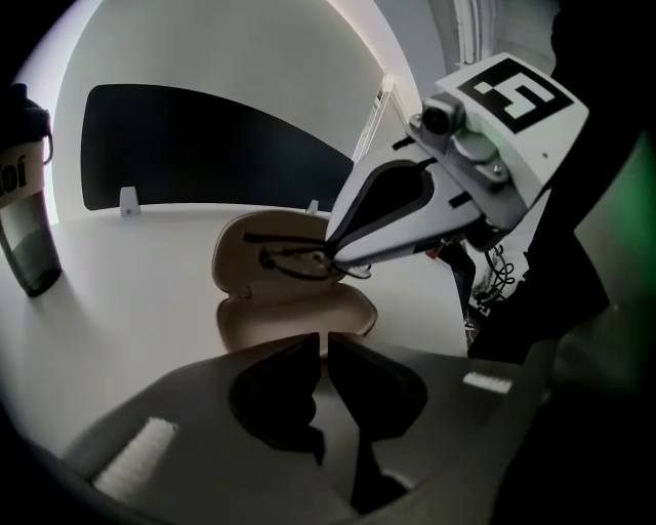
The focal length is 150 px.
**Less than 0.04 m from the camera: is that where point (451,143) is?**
No.

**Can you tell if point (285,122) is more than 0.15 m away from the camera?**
Yes.

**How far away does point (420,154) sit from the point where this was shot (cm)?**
8.6 cm.

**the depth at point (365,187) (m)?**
0.107 m.

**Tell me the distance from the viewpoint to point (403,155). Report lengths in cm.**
9.3 cm.

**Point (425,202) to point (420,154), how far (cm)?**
3.9 cm.

